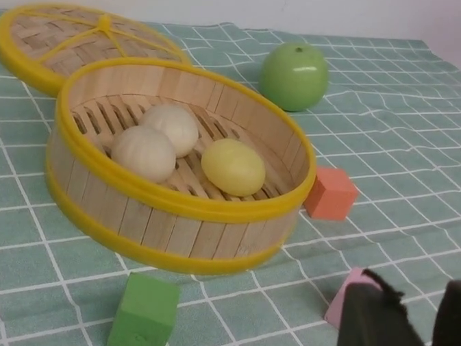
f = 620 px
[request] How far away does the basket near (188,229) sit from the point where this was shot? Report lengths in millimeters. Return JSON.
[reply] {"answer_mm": 430}
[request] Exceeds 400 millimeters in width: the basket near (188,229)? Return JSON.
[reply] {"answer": false}
